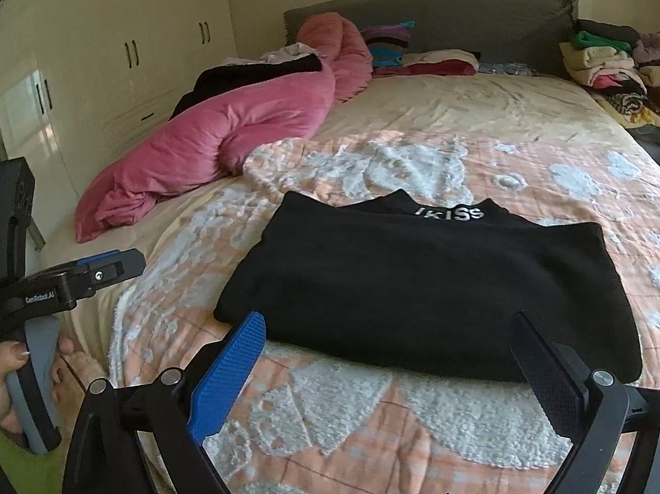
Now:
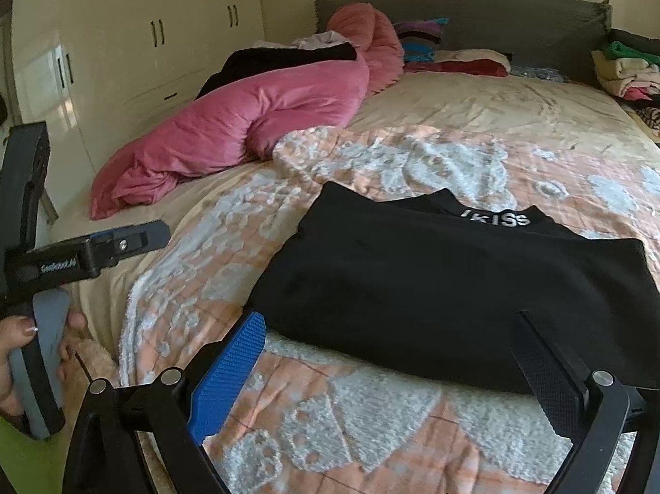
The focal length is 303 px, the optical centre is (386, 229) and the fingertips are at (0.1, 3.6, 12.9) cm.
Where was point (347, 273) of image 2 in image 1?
[303, 274]
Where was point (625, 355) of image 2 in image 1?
[579, 337]
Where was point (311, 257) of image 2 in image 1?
[272, 262]
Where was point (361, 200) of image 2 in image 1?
[321, 207]
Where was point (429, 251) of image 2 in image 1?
[380, 249]
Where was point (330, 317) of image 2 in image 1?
[288, 314]
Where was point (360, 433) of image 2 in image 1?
[317, 419]
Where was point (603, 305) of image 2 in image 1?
[556, 289]
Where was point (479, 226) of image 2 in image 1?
[431, 222]
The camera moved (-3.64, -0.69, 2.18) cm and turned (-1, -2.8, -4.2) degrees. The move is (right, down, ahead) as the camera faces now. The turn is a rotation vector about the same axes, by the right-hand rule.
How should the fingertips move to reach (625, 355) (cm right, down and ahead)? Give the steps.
Match in image 1: (579, 337)
Lens distortion: too large to triangulate
Estimated depth ~ 19.4 cm
Right of the camera ~ 21.8 cm
Down from the camera ~ 11.5 cm
From the fingertips = (right, down, depth) - fingertips = (21.8, 11.5, 19.4) - (0.1, 3.6, 12.9) = (21.7, 7.9, 6.5) cm
Would the fingertips close on that exact spot? no
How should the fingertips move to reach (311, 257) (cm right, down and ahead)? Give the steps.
Match in image 1: (272, 262)
Lens distortion: too large to triangulate
Estimated depth ~ 30.0 cm
Right of the camera ~ -7.6 cm
Down from the camera ~ 2.8 cm
From the fingertips = (right, down, depth) - fingertips = (-7.6, 2.8, 30.0) - (0.1, 3.6, 12.9) = (-7.7, -0.8, 17.1) cm
Would the fingertips close on that exact spot? no
